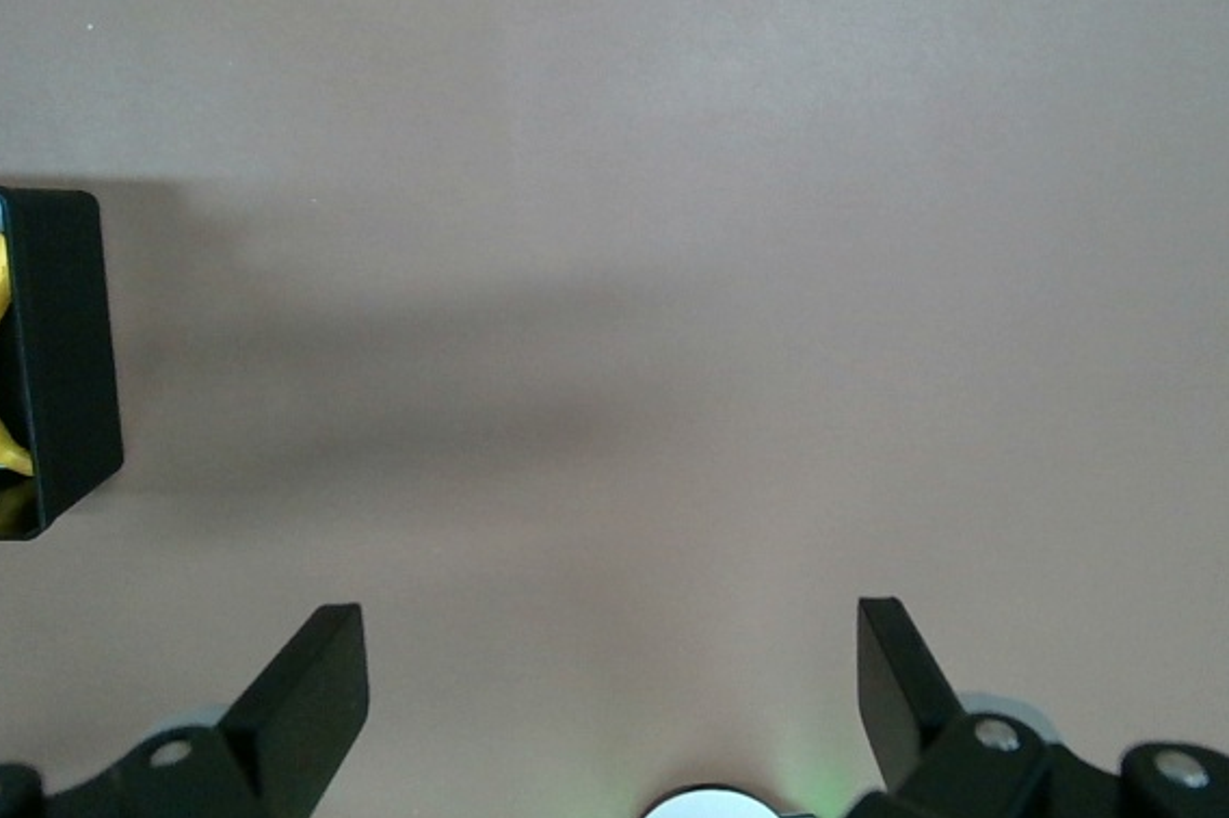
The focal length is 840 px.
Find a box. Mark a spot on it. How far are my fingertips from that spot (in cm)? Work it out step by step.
Where the fingertips would meet: at (612, 615), depth ≈ 16.4 cm
Box: at (68, 351), depth ≈ 58.1 cm
Ahead = object depth - fingertip depth = 58.1 - 16.4 = 41.7 cm
Right of the fingertips ≈ -40.9 cm
Down from the fingertips ≈ -3.1 cm
Total distance = sqrt(ahead^2 + right^2 + down^2) = sqrt(41.7^2 + (-40.9)^2 + (-3.1)^2) = 58.5 cm
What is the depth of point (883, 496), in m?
0.664
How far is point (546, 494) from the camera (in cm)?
66.8
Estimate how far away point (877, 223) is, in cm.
62.0
